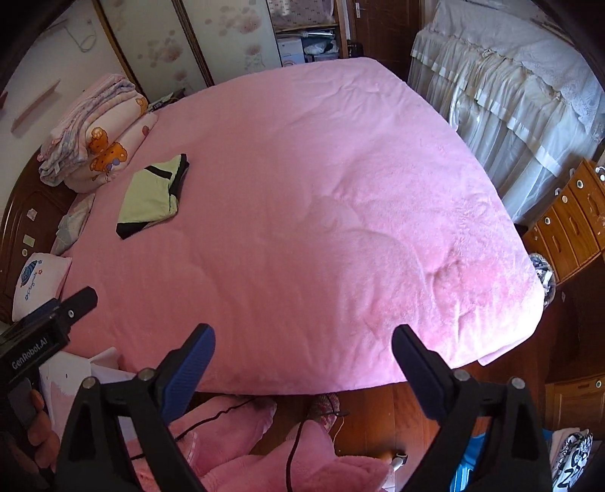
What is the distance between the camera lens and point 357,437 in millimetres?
732

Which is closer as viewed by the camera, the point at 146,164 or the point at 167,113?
the point at 146,164

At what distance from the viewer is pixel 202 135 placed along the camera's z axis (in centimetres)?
87.6

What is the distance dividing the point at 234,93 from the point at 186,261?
44.23 inches

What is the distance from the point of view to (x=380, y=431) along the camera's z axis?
2.392ft

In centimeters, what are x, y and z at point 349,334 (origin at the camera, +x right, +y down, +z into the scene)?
(8.8, 14.1, 42.3)

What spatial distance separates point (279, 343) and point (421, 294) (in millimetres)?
304

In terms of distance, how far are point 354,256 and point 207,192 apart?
49.8cm

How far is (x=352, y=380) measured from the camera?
40.8cm

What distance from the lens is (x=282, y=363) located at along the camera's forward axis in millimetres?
423

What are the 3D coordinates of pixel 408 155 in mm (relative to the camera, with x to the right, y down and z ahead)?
(317, -317, 599)

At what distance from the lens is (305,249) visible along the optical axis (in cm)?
52.0

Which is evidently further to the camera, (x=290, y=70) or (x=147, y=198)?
(x=290, y=70)

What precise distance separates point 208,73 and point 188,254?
7.248 feet

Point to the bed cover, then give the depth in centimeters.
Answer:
(321,208), 56.8 centimeters

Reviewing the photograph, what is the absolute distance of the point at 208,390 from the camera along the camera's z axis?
45.1 centimetres

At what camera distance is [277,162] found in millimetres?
676

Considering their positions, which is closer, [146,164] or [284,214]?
[284,214]
